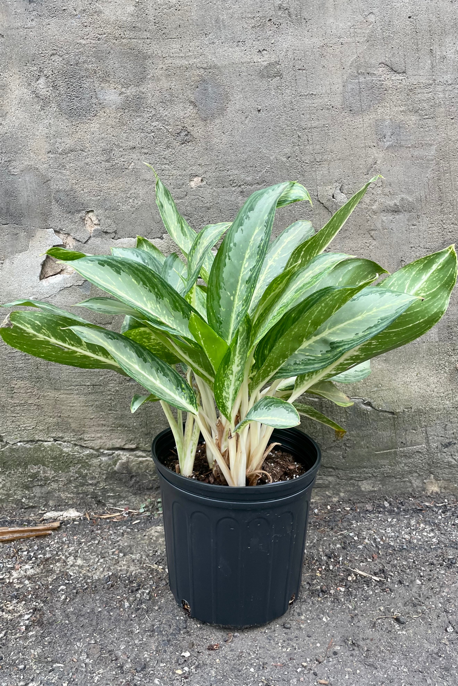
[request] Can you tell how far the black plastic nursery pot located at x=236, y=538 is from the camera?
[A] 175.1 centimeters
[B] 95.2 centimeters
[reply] B
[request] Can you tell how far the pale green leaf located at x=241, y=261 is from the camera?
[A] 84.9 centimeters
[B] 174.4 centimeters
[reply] A
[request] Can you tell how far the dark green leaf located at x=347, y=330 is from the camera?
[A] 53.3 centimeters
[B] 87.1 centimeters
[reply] B
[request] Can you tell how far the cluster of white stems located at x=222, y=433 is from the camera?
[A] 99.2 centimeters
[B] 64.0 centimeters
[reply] A
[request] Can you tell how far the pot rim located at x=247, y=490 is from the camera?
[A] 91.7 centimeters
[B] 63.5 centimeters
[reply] A
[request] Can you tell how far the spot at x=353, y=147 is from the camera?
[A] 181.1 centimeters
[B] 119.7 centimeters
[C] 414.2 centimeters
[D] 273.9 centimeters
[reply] B
